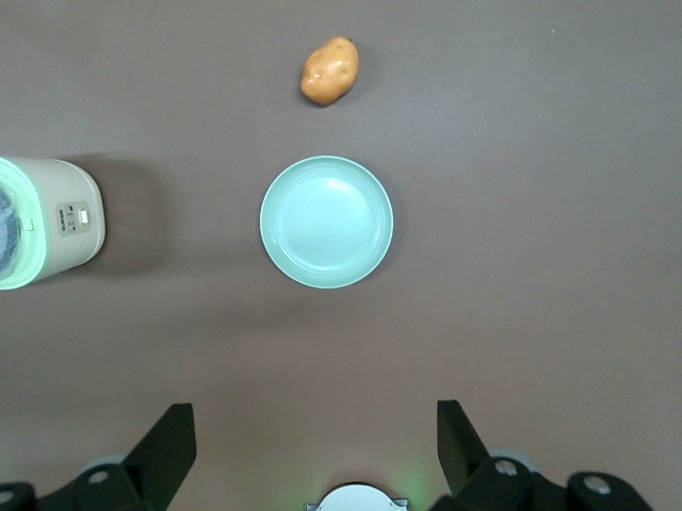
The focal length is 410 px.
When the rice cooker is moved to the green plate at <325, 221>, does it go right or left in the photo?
right
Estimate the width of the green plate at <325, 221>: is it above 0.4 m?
nope
